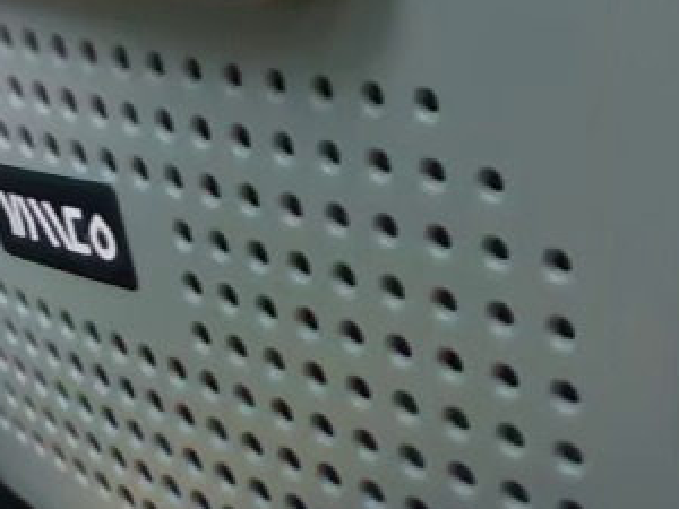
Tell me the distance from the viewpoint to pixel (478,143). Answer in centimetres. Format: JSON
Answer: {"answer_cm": 19.2}
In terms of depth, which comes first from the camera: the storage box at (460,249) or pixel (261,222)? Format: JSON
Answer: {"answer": "storage box at (460,249)"}
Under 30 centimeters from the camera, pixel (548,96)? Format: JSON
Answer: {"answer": true}
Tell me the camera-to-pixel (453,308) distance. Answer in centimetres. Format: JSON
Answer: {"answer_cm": 21.2}
